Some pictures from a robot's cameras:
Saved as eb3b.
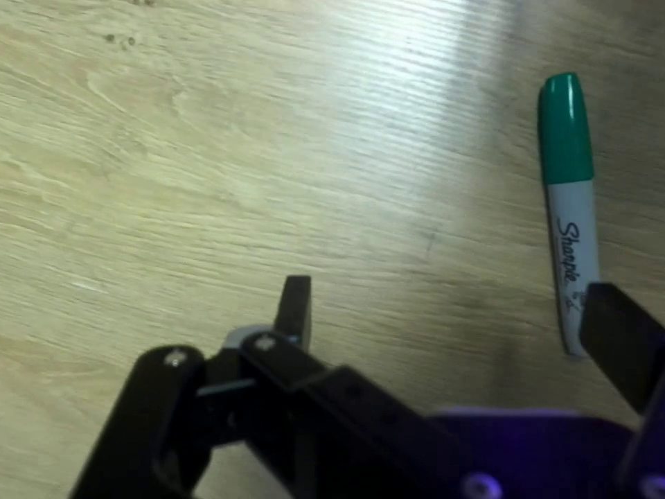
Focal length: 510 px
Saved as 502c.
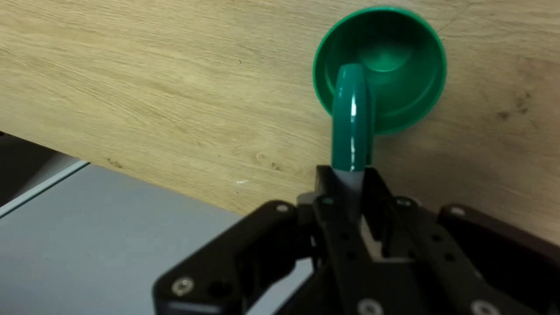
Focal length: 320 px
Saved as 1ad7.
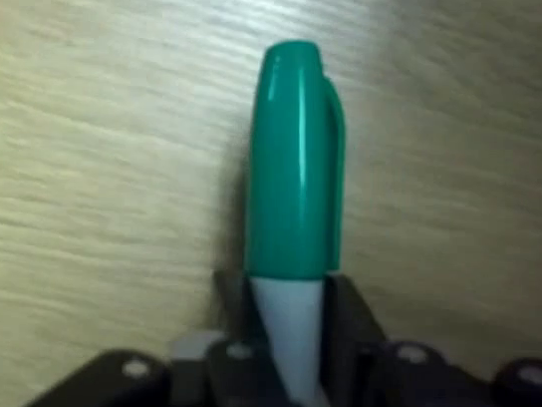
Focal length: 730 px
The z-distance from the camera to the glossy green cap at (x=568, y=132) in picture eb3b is 9 inches.
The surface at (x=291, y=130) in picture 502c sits 13 inches from the camera.
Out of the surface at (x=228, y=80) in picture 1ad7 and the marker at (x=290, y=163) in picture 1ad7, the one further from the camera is the surface at (x=228, y=80) in picture 1ad7.
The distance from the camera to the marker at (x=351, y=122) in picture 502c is 6 inches.
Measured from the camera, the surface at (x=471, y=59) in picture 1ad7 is 9 inches away.
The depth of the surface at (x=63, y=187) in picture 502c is 38 inches.
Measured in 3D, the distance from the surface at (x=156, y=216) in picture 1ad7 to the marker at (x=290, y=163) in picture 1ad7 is 3 inches.
